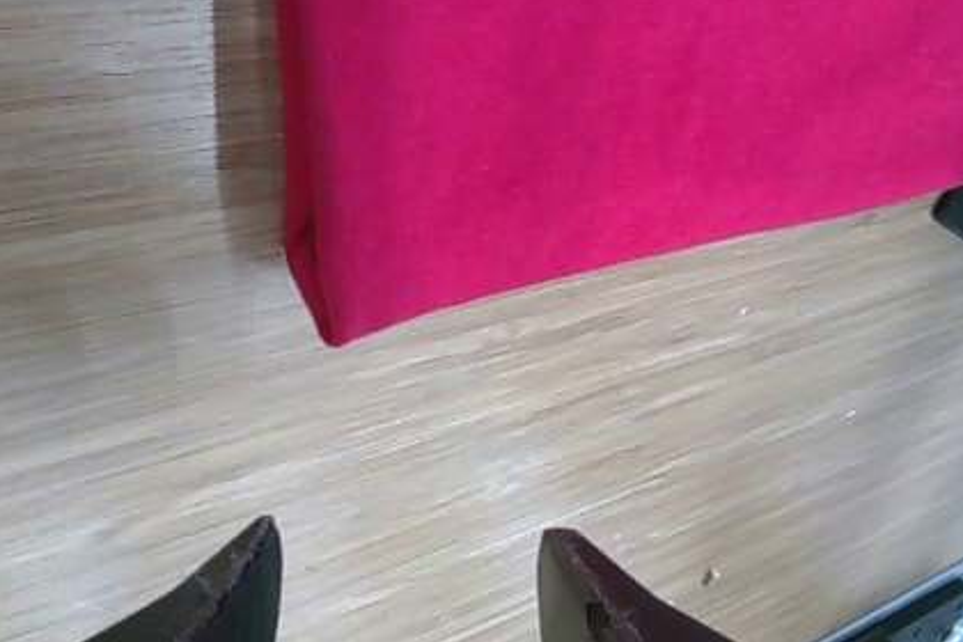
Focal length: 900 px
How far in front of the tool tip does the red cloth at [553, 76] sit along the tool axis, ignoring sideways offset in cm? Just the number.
7.3
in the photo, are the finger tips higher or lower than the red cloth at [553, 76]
lower
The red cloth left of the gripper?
no
